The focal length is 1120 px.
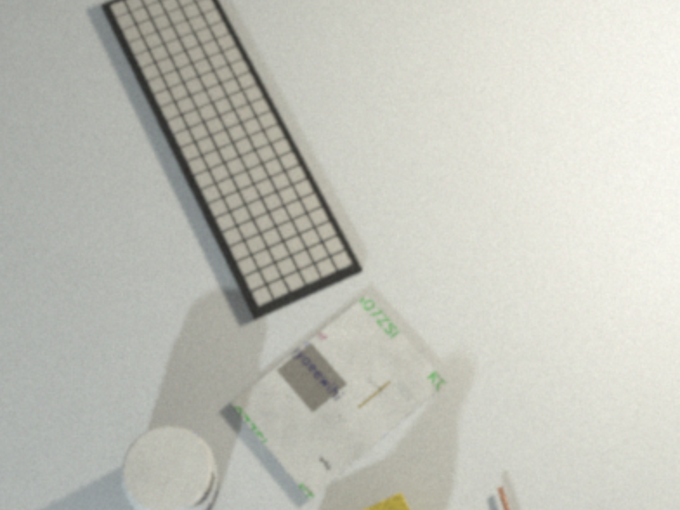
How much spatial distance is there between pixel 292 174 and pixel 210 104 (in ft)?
0.42

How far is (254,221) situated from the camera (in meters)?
1.24

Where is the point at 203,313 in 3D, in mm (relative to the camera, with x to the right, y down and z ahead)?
(-147, 62, 1210)

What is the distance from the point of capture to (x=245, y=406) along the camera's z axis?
116.4 cm

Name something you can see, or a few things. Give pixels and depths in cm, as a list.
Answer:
- book (337, 396): 117.4 cm
- jar (170, 477): 104.6 cm

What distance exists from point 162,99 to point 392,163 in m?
0.27

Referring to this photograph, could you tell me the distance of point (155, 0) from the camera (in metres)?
1.33

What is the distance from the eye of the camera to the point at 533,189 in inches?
50.58

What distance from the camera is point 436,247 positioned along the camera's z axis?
1252 millimetres

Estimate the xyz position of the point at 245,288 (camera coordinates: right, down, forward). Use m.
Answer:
(-0.102, 0.036, 1.207)

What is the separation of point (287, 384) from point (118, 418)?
17.7cm

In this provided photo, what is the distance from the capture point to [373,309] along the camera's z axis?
1211 mm

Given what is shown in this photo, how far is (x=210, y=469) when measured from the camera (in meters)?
1.05

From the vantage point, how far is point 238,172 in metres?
1.26
